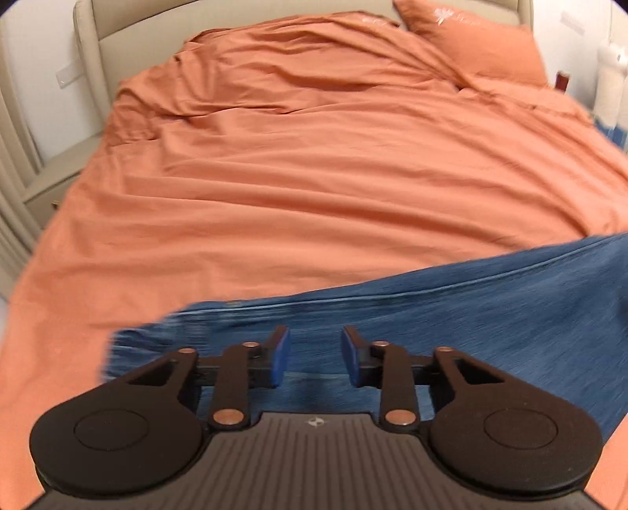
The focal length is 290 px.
The depth of the spot at (411,230) is 0.321 m.
From the viewpoint of this photo, the spot at (419,27) is 0.705 m away.
The distance from the camera to the spot at (269,111) is 0.535 m.
From the spot at (269,111) to the spot at (518,174) it is 0.486 m.
The spot at (289,108) and the spot at (481,62) sit about 0.701 m from each other.
